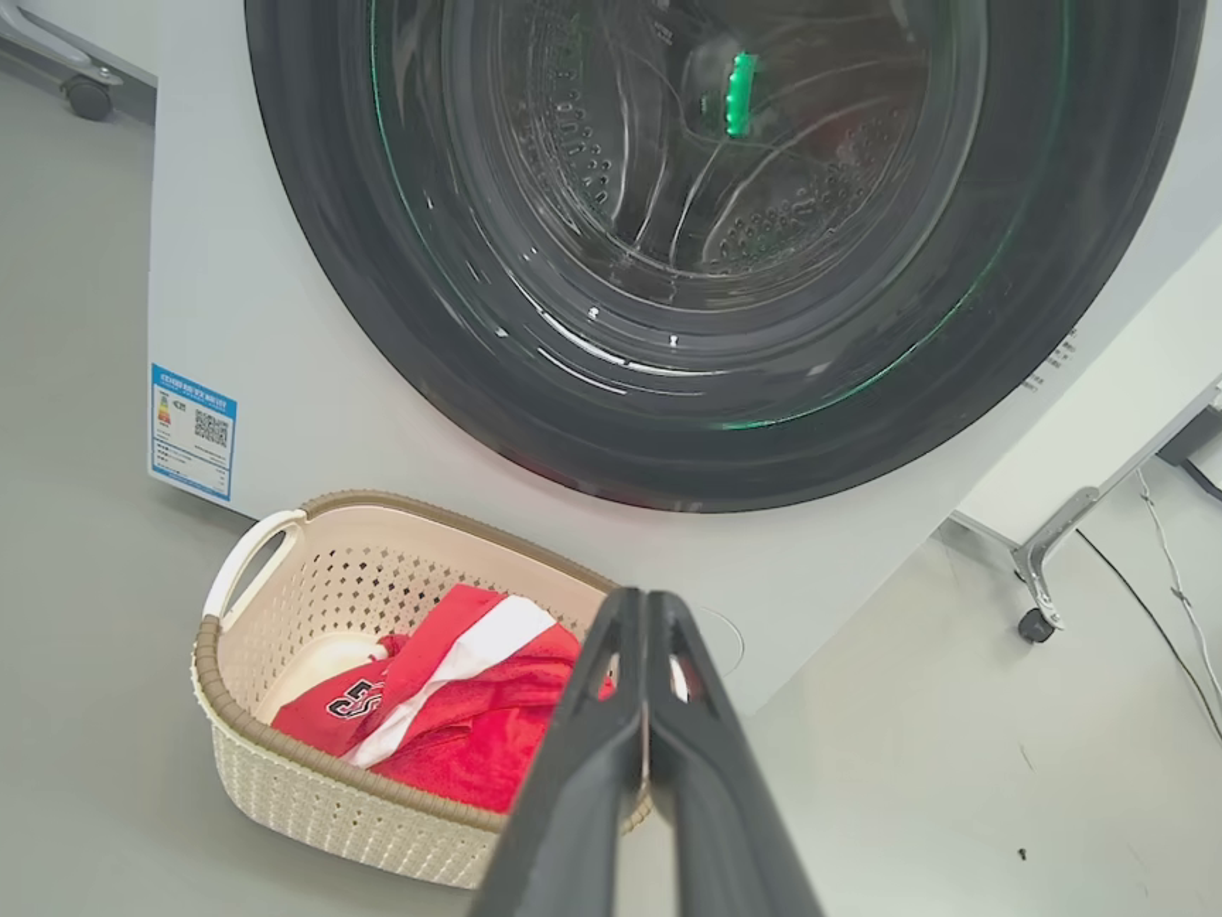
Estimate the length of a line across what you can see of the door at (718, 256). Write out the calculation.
Physical size ~ 46.6 cm
Edge pixels: (314, 256), (1123, 256)
Size in pixels = 1123 - 314 = 809 px
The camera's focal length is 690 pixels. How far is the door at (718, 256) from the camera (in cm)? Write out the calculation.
Depth = focal length * physical size / size in pixels = 690 * 46.6 / 809 = 39.7 cm
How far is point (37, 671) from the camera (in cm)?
39.2
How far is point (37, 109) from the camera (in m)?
0.781
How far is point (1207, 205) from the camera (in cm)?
37.5
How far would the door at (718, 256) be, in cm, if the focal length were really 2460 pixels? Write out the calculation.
Depth = focal length * physical size / size in pixels = 2460 * 46.6 / 809 = 141.7 cm
